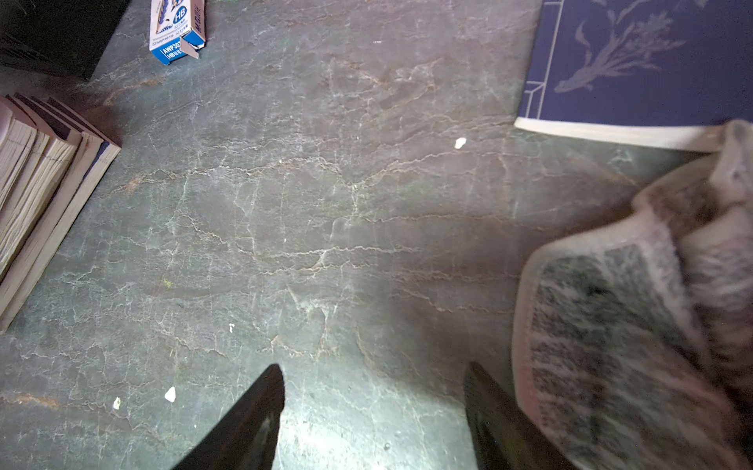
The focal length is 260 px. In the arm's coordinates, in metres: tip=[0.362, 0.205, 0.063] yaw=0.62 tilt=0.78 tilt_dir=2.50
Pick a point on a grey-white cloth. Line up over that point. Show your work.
Grey-white cloth: at (633, 327)
Spot straight below the gripper: (400, 359)
Offset right in the image ≈ 0.099 m
Offset up in the image ≈ 0.019 m
Image right, in the arm's axes = (cos(yaw), sin(yaw)) = (cos(0.62), sin(0.62)) = (0.814, 0.581)
Image up, in the arm's axes = (-sin(yaw), cos(yaw)) = (-0.581, 0.814)
Move = offset right * image right + offset up * image up = 0.099 * (0.814, 0.581) + 0.019 * (-0.581, 0.814) = (0.070, 0.073) m
New position = tip + move = (0.362, 0.205) + (0.070, 0.073) = (0.432, 0.278) m
Length of the move = sqrt(0.070^2 + 0.073^2) = 0.101 m
Already lined up (within 0.02 m)? 0.101 >= 0.02, so no
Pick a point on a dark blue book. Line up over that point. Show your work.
Dark blue book: at (641, 69)
Spot straight below the gripper: (400, 359)
Offset right in the image ≈ 0.124 m
Offset up in the image ≈ 0.130 m
Image right, in the arm's axes = (cos(yaw), sin(yaw)) = (cos(0.62), sin(0.62)) = (0.814, 0.581)
Image up, in the arm's axes = (-sin(yaw), cos(yaw)) = (-0.581, 0.814)
Move = offset right * image right + offset up * image up = 0.124 * (0.814, 0.581) + 0.130 * (-0.581, 0.814) = (0.025, 0.178) m
New position = tip + move = (0.362, 0.205) + (0.025, 0.178) = (0.387, 0.383) m
Length of the move = sqrt(0.025^2 + 0.178^2) = 0.180 m
Already lined up (within 0.02 m)? 0.180 >= 0.02, so no
